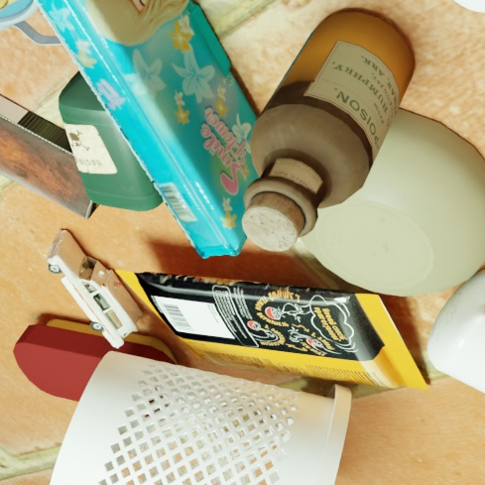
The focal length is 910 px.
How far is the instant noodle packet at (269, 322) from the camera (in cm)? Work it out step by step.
Opposite edges: (116, 271), (425, 387)
Physical size ~ 26.4 cm
Size in pixels = sqrt((425 - 116)**2 + (387 - 271)**2) = 330 px
Distance from the camera = focal length * physical size / size in pixels = 910 * 26.4 / 330 = 72.8 cm
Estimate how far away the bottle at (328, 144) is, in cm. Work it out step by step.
Opposite edges: (378, 15), (262, 249)
Physical size ~ 14.4 cm
Size in pixels = sqrt((378 - 262)**2 + (249 - 15)**2) = 261 px
Distance from the camera = focal length * physical size / size in pixels = 910 * 14.4 / 261 = 50.2 cm
